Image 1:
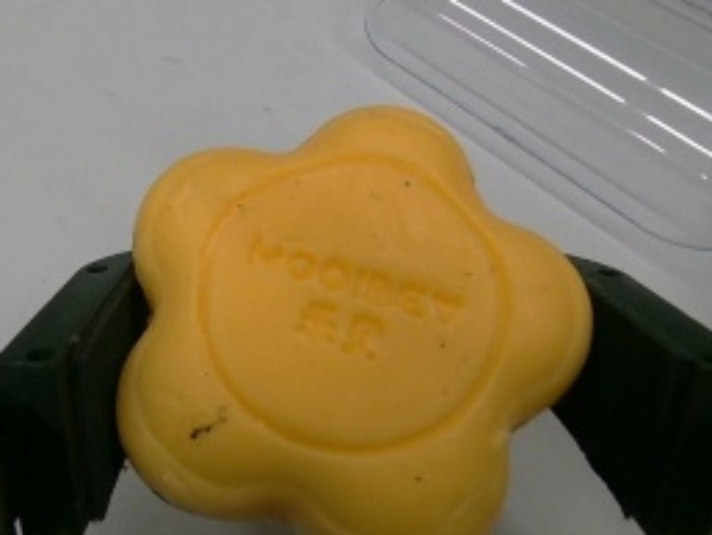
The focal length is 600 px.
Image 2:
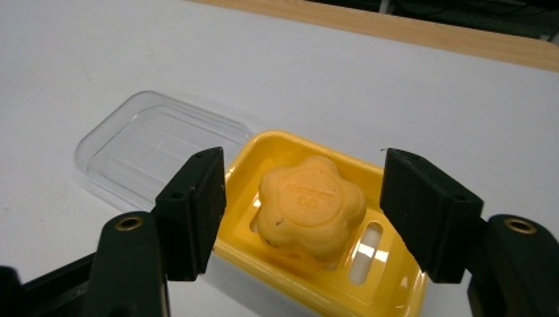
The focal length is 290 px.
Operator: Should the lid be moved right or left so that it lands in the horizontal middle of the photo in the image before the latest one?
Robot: Left.
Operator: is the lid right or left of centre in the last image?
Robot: Left.
